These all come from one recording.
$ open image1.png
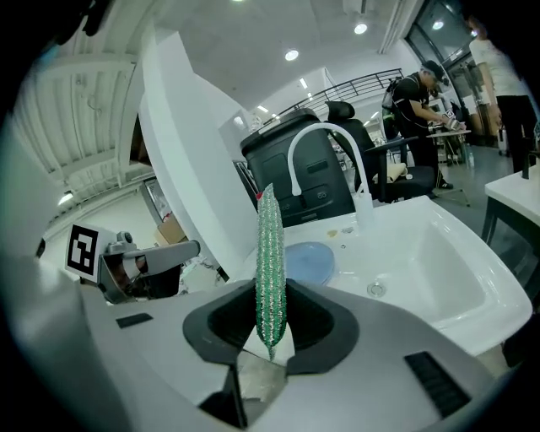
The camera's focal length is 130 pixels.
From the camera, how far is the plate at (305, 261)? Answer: The plate at (305, 261) appears at a camera distance of 0.393 meters.
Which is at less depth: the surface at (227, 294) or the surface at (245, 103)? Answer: Between the surface at (227, 294) and the surface at (245, 103), the lens is nearest to the surface at (227, 294).
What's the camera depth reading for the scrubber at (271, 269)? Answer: The scrubber at (271, 269) appears at a camera distance of 0.094 meters.
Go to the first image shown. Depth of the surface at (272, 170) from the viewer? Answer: The camera depth at the surface at (272, 170) is 0.741 meters.
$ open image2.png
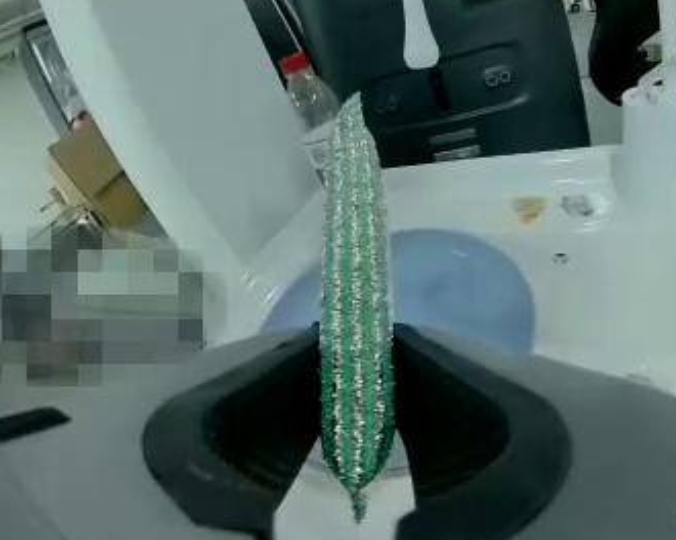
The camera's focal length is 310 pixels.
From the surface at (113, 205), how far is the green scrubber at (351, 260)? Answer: The surface at (113, 205) and the green scrubber at (351, 260) sit about 1.327 meters from each other.
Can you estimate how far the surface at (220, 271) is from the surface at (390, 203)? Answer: The distance from the surface at (390, 203) to the surface at (220, 271) is 0.312 meters.
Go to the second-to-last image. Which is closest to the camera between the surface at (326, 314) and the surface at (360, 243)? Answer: Between the surface at (326, 314) and the surface at (360, 243), the one that comes first in depth is the surface at (326, 314).
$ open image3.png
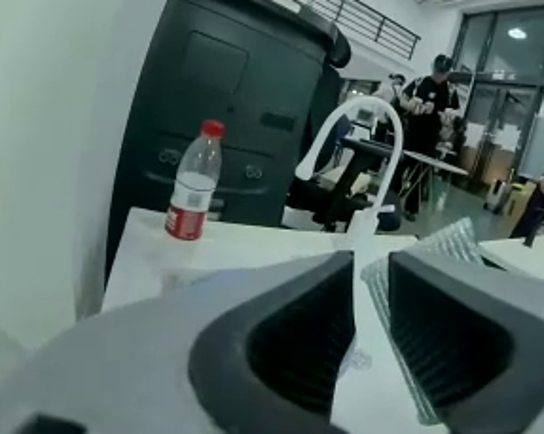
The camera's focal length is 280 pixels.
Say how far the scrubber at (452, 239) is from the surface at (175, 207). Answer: The distance separating the scrubber at (452, 239) and the surface at (175, 207) is roughly 0.407 meters.
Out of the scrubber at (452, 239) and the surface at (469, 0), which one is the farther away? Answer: Seen from the camera, of the scrubber at (452, 239) and the surface at (469, 0) the further one is the surface at (469, 0).
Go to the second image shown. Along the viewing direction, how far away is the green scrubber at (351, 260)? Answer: Along the camera's viewing axis, the green scrubber at (351, 260) is 0.103 meters out.
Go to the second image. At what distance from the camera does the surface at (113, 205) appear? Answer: The photo places the surface at (113, 205) at a depth of 1.069 meters.
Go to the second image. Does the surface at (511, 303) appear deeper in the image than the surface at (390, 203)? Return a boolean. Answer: False
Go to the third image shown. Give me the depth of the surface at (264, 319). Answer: From the look of it, the surface at (264, 319) is 0.081 meters from the camera.
